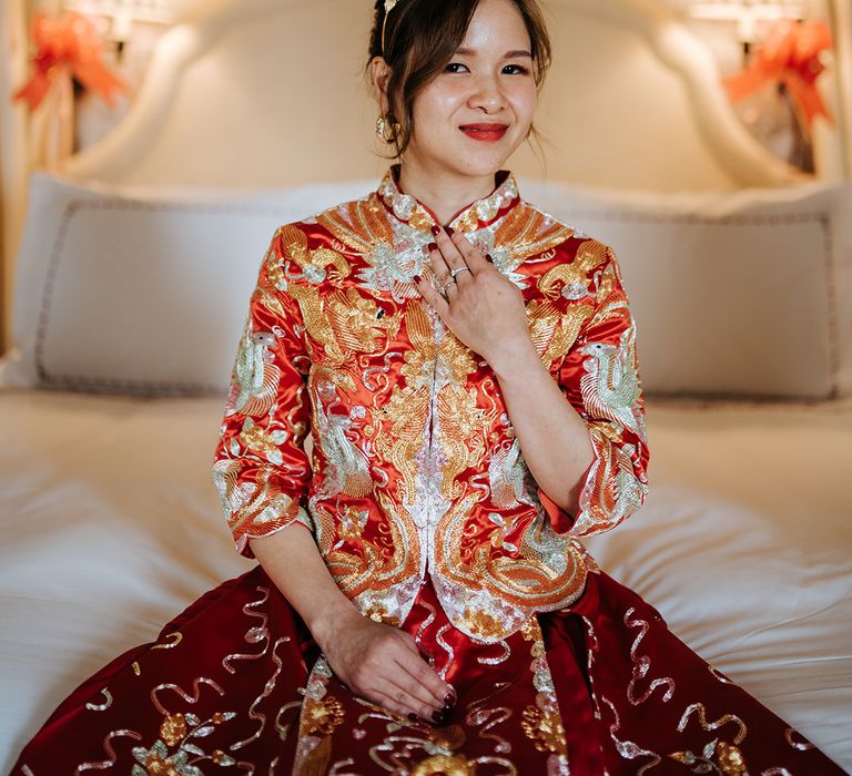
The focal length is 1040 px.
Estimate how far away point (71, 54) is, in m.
2.785
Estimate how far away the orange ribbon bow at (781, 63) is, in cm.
275.4
